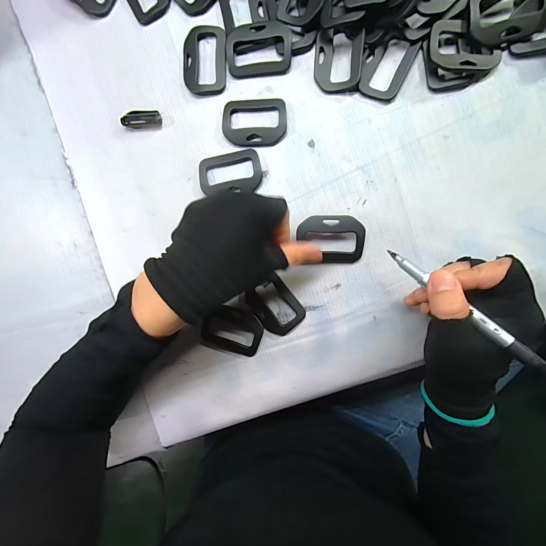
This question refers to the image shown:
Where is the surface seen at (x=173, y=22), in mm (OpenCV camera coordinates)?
(-98, -247, 277)

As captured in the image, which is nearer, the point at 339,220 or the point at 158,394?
the point at 339,220

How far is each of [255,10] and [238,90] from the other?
0.073m

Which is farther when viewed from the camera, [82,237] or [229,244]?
[82,237]

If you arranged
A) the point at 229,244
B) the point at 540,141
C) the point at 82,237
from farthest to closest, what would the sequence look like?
the point at 82,237 → the point at 540,141 → the point at 229,244

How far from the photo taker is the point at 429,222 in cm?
25.1

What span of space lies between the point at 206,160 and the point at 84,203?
141mm

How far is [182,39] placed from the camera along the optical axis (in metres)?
0.274

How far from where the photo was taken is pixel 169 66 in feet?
0.909

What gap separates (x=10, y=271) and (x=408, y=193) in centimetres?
42.7

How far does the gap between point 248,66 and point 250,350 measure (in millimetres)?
275

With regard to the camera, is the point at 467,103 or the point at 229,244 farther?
the point at 467,103

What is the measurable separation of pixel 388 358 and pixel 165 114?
325mm

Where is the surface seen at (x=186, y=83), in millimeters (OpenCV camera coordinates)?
(-86, -186, 276)

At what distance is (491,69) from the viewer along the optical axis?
0.239 metres

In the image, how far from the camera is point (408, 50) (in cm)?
24.6

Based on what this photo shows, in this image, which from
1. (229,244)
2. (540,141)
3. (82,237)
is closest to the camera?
(229,244)

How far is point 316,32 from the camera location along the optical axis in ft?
0.840

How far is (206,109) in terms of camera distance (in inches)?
10.83

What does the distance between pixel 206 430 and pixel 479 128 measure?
38.8 cm

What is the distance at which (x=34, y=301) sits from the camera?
31.4cm

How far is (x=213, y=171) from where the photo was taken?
27.6 centimetres

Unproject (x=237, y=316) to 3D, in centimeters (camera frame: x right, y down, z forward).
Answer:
(-3.5, 4.4, 28.0)
